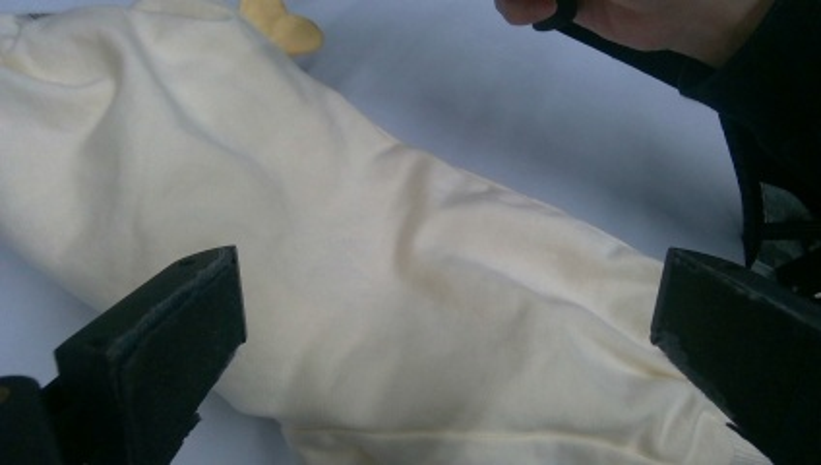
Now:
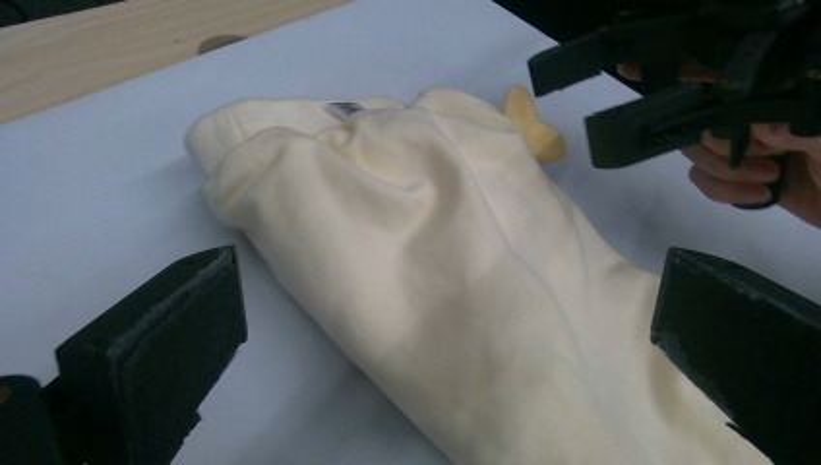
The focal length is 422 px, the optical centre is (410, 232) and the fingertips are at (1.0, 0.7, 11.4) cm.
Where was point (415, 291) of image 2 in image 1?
[87, 187]
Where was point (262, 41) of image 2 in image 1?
out of view
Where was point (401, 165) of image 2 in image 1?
[76, 63]
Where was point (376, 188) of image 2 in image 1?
[42, 92]
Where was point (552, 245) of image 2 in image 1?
[280, 130]
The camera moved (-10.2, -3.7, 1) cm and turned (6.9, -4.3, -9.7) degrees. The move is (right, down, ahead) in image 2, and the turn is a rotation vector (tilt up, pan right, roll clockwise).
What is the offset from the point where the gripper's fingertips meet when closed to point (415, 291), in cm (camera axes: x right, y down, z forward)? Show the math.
Match in image 1: (87, 187)
Lens distortion: small
With the camera's turn undone = (87, 187) rotated by (-6.9, 4.3, 9.7) degrees = (145, 191)
Parallax in x = 145 − 415 = -270 px
Pixels from centre = 145 − 410 = -265 px
Depth = (focal length × move right − pixels from centre × move ahead) / parallax = (422 × (-10.2) − (-265) × 1) / (-270) = (-4304.4 − (-265)) / (-270) = -4039.4 / (-270) = 15.0 cm
Right of the camera = (x − centre x) × depth / focal length = (415 − 410) × 15.0 / 422 = 0.2 cm
Down from the camera = (y − centre y) × depth / focal length = (291 − 232) × 15.0 / 422 = 2.1 cm
Offset = (right, down, depth) − fingertips = (0.2, 2.1, 15.0) − (1.0, 0.7, 11.4) = (-0.8, 1.4, 3.6) cm
If I closed now, would that point be between the fingertips? no
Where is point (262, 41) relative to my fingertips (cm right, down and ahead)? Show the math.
Match in image 1: out of view, so can't triangulate
Depth by eye ≈ 27.6 cm
Right of the camera ≈ -9.8 cm
Down from the camera ≈ -12.6 cm
Offset = (right, down, depth) − fingertips = (-9.8, -12.6, 27.6) − (1.0, 0.7, 11.4) = (-10.8, -13.3, 16.2) cm
If I closed now, would that point be between the fingertips? no
